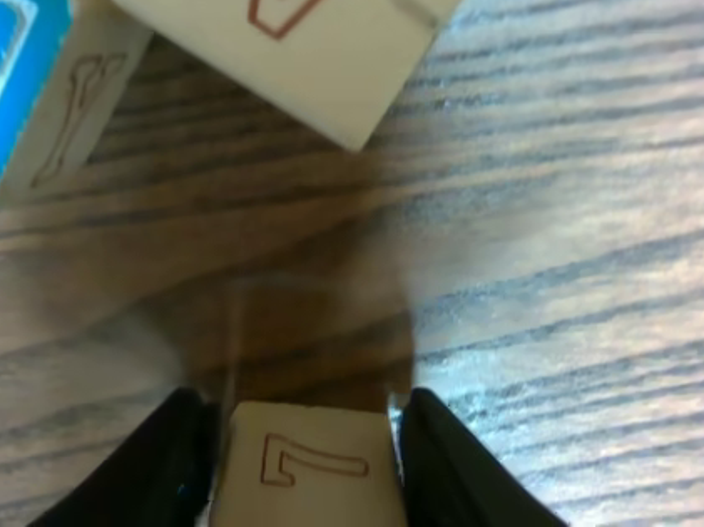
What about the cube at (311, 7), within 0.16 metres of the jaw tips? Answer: yes
